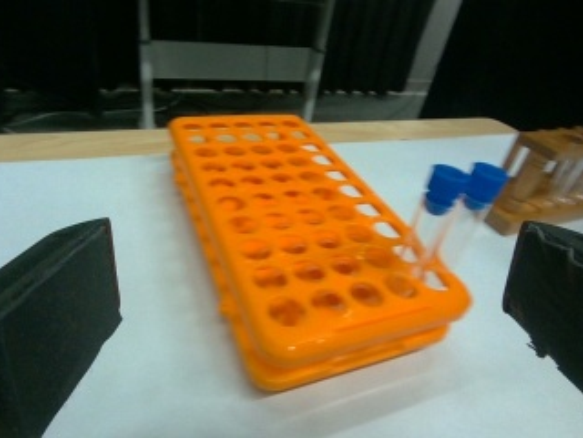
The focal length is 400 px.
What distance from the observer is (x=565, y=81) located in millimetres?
1171

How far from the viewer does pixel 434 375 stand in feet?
0.759

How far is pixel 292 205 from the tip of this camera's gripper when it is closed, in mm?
148

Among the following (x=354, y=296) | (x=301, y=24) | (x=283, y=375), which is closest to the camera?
(x=283, y=375)

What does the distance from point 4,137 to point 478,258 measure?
1.534ft

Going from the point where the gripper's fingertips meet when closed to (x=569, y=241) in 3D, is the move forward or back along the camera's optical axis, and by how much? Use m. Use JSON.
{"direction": "back", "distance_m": 0.036}

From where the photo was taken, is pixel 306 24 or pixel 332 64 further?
pixel 332 64

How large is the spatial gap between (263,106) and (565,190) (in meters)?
1.931

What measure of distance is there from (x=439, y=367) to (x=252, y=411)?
0.115 metres

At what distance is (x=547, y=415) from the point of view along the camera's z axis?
0.224 meters

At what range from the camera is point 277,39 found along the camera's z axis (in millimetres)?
2091

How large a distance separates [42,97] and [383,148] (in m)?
1.799

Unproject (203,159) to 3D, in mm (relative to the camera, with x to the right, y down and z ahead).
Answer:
(-65, -43, 288)

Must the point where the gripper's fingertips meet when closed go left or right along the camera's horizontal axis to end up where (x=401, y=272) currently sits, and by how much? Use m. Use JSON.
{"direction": "right", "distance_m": 0.056}

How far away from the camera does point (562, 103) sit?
118.6 centimetres

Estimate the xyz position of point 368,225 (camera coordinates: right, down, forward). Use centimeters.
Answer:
(4.9, 0.4, 25.6)

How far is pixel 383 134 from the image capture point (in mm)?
563

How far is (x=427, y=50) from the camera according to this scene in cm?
263.8

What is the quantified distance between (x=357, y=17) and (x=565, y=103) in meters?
1.413

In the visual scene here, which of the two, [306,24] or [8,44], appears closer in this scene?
[8,44]

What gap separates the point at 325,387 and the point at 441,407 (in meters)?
0.064

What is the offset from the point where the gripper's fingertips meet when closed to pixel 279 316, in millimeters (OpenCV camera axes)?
(-10, 39, 77)

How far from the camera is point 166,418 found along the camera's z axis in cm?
18.4

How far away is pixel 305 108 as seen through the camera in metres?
1.915

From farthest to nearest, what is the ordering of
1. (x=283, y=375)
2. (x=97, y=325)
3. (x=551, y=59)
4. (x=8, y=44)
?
(x=8, y=44)
(x=551, y=59)
(x=283, y=375)
(x=97, y=325)

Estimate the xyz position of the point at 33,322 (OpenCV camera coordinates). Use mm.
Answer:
(-40, 16, 60)

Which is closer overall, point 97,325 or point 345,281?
point 97,325
